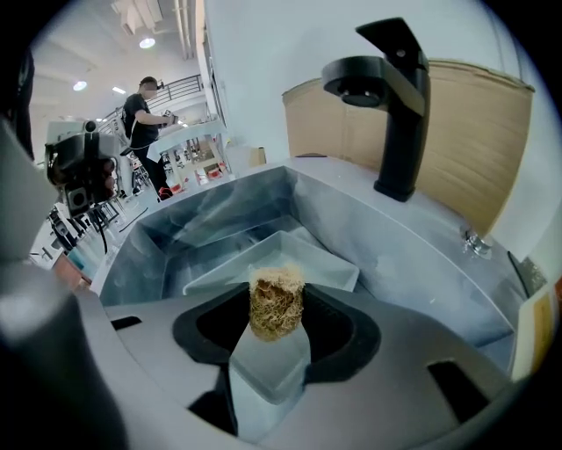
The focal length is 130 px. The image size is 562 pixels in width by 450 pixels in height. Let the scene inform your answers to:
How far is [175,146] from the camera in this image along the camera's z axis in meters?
0.827

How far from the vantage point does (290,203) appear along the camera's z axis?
1.095ft

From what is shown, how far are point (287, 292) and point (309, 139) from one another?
43.1 centimetres

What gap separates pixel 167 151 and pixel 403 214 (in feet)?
4.621

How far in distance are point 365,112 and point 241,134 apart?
1306mm

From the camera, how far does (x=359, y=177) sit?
190 mm

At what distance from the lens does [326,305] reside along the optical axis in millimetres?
60

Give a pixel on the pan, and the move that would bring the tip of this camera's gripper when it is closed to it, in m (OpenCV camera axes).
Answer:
[289, 256], offset (0.025, 0.015, 0.144)

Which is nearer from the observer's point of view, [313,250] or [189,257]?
[313,250]

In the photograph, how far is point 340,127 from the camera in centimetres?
25.6

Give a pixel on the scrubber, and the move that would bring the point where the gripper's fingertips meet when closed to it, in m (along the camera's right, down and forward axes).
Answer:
(276, 302), offset (0.004, 0.002, -0.026)

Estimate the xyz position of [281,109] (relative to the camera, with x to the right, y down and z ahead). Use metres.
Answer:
(0.006, -0.459, 0.450)

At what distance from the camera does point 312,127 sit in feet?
1.118

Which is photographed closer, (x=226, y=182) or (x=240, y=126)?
(x=226, y=182)

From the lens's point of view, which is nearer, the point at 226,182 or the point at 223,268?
the point at 223,268

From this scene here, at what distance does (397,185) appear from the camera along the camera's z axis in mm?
124

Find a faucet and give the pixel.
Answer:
(396,105)

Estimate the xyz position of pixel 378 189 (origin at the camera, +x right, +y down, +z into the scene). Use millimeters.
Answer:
(129, -41, 147)

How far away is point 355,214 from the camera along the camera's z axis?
154mm

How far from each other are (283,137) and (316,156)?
1.042ft
